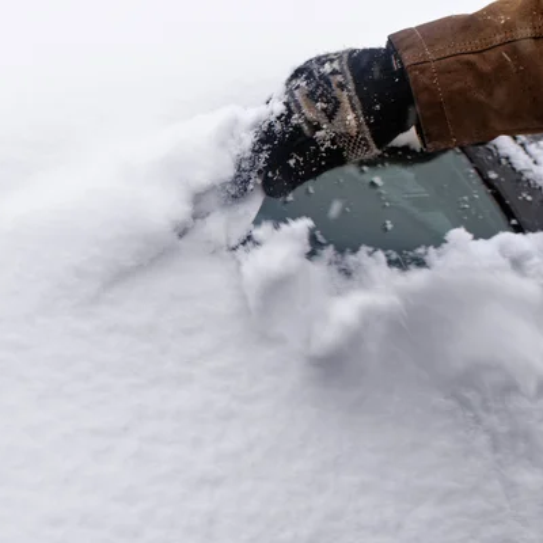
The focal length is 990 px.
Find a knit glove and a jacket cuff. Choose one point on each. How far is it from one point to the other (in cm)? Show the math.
Knit glove: pixel (329, 118), depth ≈ 102.4 cm
Jacket cuff: pixel (425, 90), depth ≈ 99.9 cm
Offset across the image ≈ 9.8 cm
Depth offset = 102.4 - 99.9 = 2.5 cm
Straight-line distance = √(offset across the image² + depth offset²) = √(9.8² + 2.5²) = 10.1 cm
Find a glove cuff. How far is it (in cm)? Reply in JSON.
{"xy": [382, 92], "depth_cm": 100.8}
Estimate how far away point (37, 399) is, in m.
0.966
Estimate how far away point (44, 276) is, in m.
1.023
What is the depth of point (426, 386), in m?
1.011
